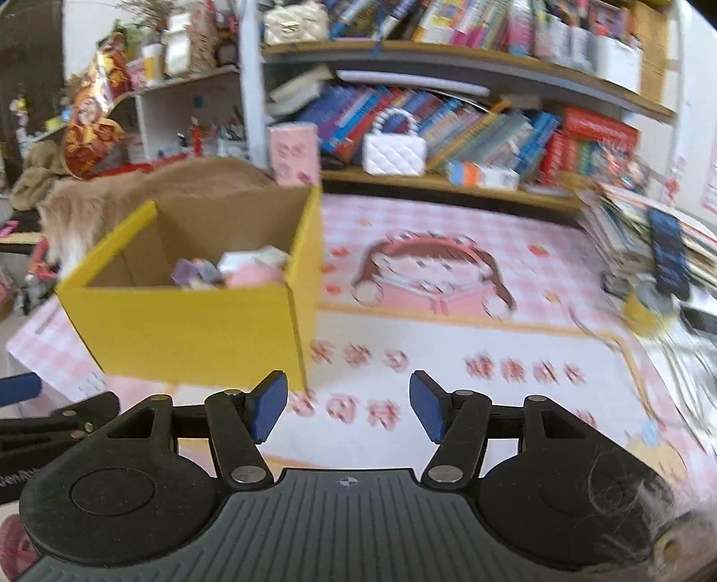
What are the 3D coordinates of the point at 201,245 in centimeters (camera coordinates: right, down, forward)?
(-20.0, -7.2, 43.0)

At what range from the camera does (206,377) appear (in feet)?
0.921

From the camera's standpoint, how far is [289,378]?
276 mm

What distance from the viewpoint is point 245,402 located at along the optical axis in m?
0.097

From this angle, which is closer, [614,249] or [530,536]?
[530,536]

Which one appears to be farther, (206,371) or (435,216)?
(435,216)

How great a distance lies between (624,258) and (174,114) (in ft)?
3.917

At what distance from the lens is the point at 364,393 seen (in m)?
0.288

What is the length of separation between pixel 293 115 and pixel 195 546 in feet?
2.615

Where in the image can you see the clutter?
(663,268)

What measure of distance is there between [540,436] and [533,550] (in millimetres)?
35

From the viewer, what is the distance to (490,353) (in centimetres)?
32.0

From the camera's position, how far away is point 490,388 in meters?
0.284

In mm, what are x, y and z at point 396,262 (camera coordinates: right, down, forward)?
(70, -48, 460)

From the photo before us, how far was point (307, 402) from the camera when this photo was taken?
28.1cm

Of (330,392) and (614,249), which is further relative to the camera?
(614,249)

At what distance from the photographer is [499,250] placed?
0.490 metres

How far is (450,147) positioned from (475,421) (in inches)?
27.09
